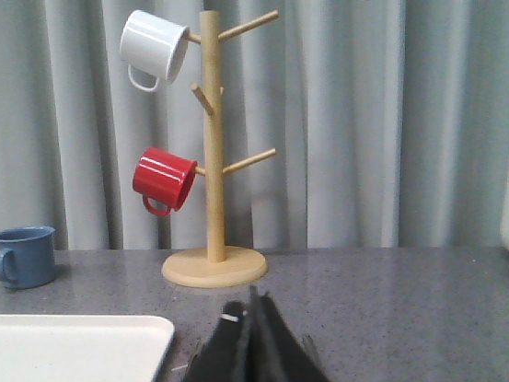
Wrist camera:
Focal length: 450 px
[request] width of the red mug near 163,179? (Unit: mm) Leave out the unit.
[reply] 78
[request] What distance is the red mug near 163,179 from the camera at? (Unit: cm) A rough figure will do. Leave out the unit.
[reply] 59
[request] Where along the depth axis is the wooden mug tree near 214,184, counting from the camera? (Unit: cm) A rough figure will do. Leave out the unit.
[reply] 61
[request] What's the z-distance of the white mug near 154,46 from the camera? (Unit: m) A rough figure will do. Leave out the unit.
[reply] 0.54
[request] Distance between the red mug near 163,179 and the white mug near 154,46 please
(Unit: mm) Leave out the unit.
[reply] 163
